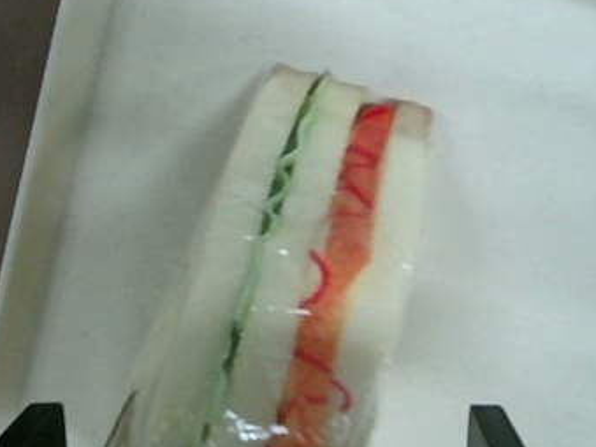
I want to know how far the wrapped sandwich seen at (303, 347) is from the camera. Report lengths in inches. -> The depth is 5.8 inches.
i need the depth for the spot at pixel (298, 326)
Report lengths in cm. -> The camera is 14.8 centimetres from the spot at pixel (298, 326).
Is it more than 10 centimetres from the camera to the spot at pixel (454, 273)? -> Yes
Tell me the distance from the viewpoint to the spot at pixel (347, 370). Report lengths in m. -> Its depth is about 0.149 metres.
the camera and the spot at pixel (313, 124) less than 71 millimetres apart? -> No
